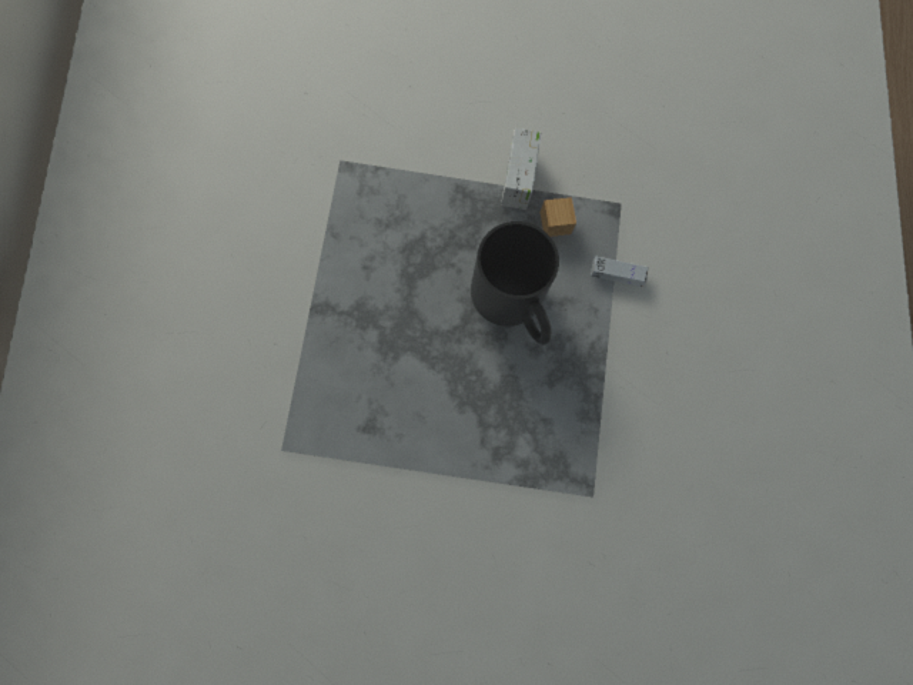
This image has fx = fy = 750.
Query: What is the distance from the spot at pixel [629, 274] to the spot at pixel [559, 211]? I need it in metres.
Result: 0.10 metres
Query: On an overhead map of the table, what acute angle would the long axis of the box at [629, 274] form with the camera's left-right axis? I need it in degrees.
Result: 11 deg
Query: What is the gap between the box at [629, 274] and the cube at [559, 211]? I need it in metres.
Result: 0.04 metres
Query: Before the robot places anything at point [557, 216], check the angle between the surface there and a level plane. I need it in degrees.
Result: 0 deg
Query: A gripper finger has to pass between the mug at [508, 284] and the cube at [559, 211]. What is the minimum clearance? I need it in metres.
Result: 0.03 metres
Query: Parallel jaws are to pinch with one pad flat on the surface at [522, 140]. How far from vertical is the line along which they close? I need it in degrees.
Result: 1 deg
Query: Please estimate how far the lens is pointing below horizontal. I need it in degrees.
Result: 75 deg
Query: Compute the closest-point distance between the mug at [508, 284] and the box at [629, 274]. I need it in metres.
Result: 0.05 metres
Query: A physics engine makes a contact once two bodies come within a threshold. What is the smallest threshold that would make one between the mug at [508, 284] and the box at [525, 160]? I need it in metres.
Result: 0.05 metres
